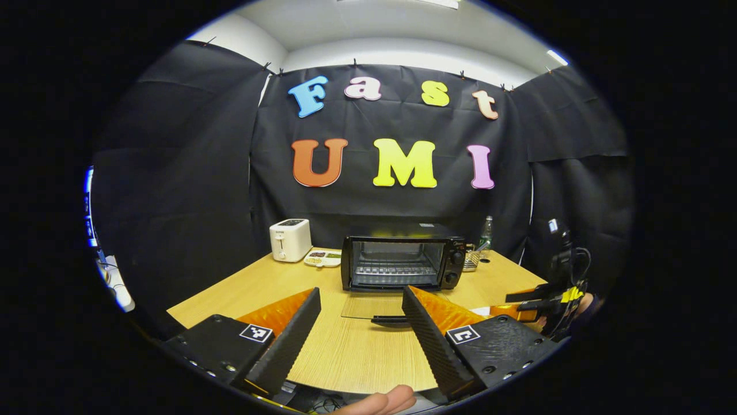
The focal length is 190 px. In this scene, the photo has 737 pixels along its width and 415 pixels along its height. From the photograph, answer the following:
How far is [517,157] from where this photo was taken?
0.83 m

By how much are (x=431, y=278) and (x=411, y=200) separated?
521 millimetres

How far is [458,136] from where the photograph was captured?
85.8 centimetres

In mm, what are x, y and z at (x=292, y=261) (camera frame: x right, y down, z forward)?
(-273, 211, 625)

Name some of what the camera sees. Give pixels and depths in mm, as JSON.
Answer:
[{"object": "small snack tray", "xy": [322, 257], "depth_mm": 688}, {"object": "door handle", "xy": [391, 320], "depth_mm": 293}, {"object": "white toaster", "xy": [289, 238], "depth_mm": 607}, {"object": "black electric oven", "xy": [403, 262], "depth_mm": 566}]

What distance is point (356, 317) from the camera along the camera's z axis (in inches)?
14.02

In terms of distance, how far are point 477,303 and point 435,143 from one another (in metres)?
0.87

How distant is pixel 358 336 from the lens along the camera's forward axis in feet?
0.96

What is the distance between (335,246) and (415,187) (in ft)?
1.76

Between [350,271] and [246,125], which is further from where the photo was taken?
[246,125]

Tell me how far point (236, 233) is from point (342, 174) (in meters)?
0.66

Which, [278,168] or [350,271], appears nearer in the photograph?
[350,271]

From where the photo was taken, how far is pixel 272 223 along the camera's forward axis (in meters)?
0.92

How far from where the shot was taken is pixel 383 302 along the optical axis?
418 mm

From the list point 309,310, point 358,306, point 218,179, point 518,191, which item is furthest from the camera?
point 518,191

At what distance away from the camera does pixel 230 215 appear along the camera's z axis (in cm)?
74.0

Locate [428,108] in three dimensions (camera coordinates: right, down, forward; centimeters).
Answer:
(35.7, -67.4, 86.0)

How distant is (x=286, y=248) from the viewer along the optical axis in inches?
24.01
